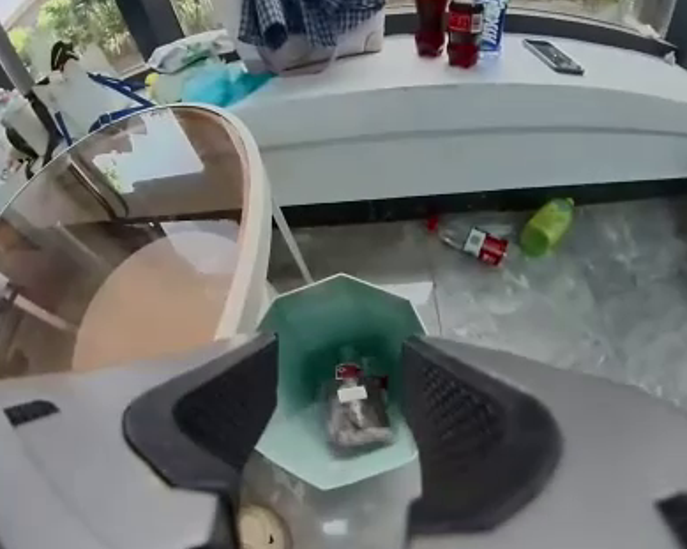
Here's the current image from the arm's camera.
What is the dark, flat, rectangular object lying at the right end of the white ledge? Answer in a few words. A mobile phone
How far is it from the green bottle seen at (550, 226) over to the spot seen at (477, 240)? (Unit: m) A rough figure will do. 0.18 meters
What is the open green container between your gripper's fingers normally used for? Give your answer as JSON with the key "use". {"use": "holding rubbish"}
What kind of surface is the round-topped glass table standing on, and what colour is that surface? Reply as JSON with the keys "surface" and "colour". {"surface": "floor", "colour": "grey"}
